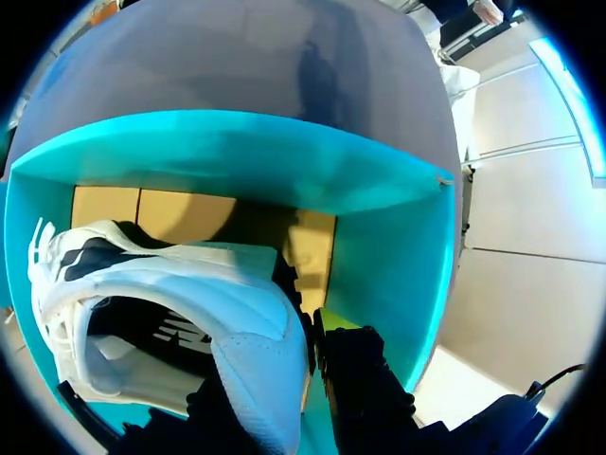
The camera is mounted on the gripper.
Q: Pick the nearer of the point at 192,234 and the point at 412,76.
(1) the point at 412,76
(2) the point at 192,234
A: (2)
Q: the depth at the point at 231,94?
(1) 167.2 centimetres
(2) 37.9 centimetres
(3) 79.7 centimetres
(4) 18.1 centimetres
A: (4)
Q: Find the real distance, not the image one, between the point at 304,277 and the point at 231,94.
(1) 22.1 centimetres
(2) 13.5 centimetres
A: (1)
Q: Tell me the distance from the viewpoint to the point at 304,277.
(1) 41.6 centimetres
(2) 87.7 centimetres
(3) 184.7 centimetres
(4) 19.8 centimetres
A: (4)
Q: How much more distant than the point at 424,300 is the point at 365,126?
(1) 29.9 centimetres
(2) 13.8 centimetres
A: (2)
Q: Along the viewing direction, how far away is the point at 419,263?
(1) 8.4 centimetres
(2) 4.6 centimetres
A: (1)
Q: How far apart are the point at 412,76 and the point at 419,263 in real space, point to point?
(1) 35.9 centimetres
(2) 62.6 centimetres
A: (1)
